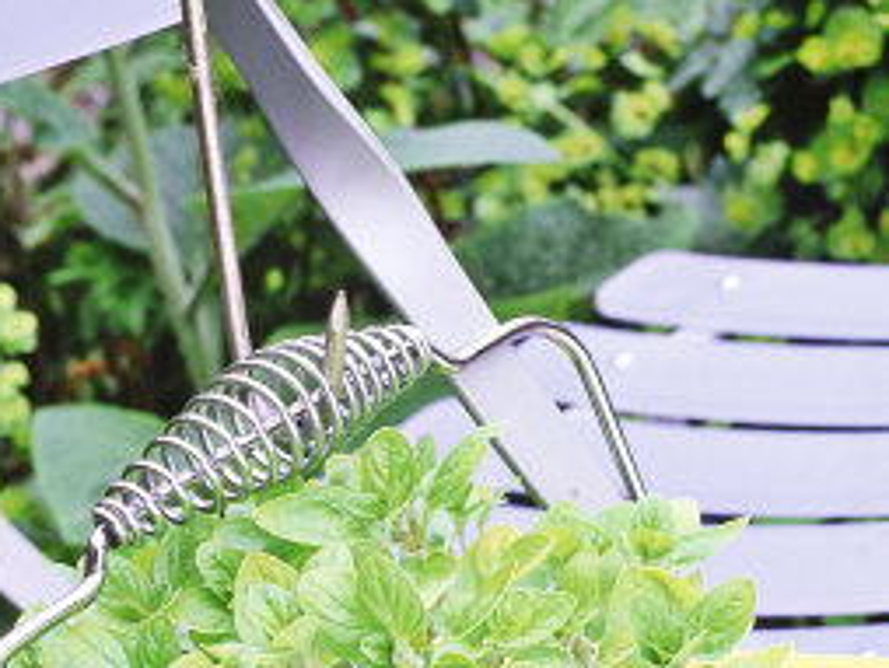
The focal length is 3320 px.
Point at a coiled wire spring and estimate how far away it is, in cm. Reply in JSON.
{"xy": [260, 428], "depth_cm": 83.6}
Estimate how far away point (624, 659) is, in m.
0.866
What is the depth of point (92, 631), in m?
0.855
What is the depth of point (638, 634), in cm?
86.4
